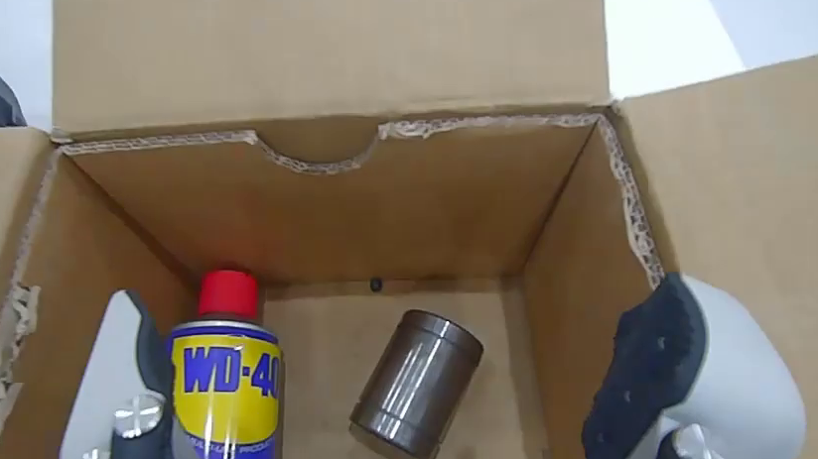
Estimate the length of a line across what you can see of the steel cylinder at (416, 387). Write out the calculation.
True span ≈ 4.9 cm
Endpoints: (375, 367), (457, 408)
Apparent span = √((457 - 375)² + (408 - 367)²) = 92 px
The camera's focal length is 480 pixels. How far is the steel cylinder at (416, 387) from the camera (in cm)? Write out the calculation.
Distance = focal length × true span / apparent span = 480 × 4.9 / 92 = 25.6 cm
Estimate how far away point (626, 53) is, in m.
0.408
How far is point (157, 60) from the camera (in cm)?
18.6
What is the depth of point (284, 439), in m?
0.280
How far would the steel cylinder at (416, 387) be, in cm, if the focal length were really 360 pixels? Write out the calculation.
Distance = focal length × true span / apparent span = 360 × 4.9 / 92 = 19.2 cm
